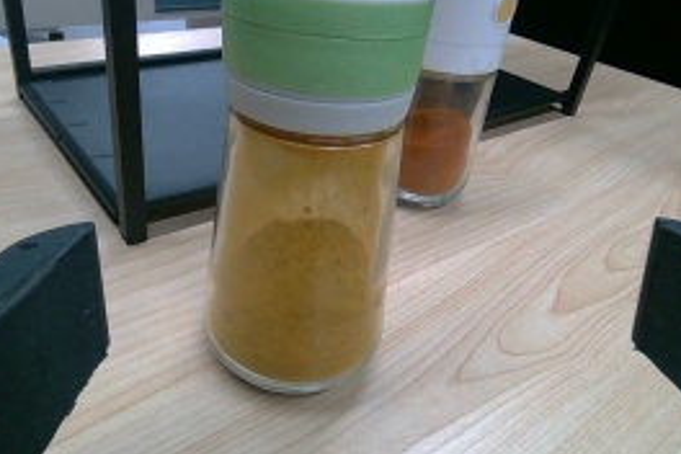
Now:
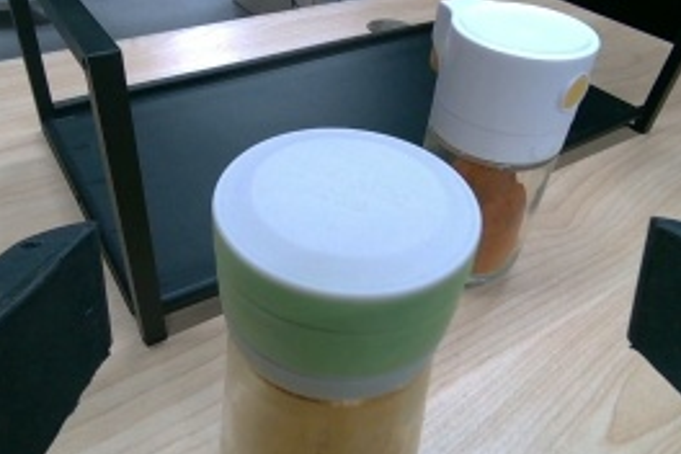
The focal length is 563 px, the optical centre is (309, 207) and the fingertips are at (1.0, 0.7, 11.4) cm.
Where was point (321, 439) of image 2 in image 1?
[307, 188]
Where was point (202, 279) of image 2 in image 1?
[182, 192]
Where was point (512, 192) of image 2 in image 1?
[458, 123]
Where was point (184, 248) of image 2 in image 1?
[164, 171]
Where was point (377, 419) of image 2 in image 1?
[360, 166]
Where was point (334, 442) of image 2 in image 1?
[319, 192]
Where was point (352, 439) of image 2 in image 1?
[336, 189]
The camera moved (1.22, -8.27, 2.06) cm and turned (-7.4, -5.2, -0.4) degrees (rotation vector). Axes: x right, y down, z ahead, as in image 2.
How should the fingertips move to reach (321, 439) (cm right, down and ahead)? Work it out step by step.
In image 1: (307, 188)
Lens distortion: small
Without the rotation = (307, 188) rotated by (7.4, 5.2, 0.4) degrees = (359, 114)
Disparity in y = 114 − 439 = -325 px
Pixels from centre = 114 − 207 = -93 px
Depth = (focal length × move down − pixels from centre × move ahead) ÷ disparity = (563 × (-8.27) − (-93) × 2.06) ÷ (-325) = (-4656.01 − (-191.58)) ÷ (-325) = -4464.43 ÷ (-325) = 13.7 cm
Right of the camera = (x − centre x) × depth ÷ focal length = (321 − 309) × 13.7 ÷ 563 = 0.3 cm
Down from the camera = (y − centre y) × depth ÷ focal length = (439 − 207) × 13.7 ÷ 563 = 5.6 cm
Offset = (right, down, depth) − fingertips = (0.3, 5.6, 13.7) − (1.0, 0.7, 11.4) = (-0.7, 4.9, 2.3) cm
Would closing now pinch that exact spot? no
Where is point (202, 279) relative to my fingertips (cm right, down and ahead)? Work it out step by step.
In image 1: (182, 192)
Lens distortion: small
Without the rotation = (182, 192) rotated by (7.4, 5.2, 0.4) degrees = (234, 119)
Disparity in y = 119 − 279 = -160 px
Pixels from centre = 119 − 207 = -88 px
Depth = (focal length × move down − pixels from centre × move ahead) ÷ disparity = (563 × (-8.27) − (-88) × 2.06) ÷ (-160) = (-4656.01 − (-181.28)) ÷ (-160) = -4474.73 ÷ (-160) = 28.0 cm
Right of the camera = (x − centre x) × depth ÷ focal length = (202 − 309) × 28.0 ÷ 563 = -5.3 cm
Down from the camera = (y − centre y) × depth ÷ focal length = (279 − 207) × 28.0 ÷ 563 = 3.6 cm
Offset = (right, down, depth) − fingertips = (-5.3, 3.6, 28.0) − (1.0, 0.7, 11.4) = (-6.3, 2.9, 16.6) cm
Would closing now pinch that exact spot? no
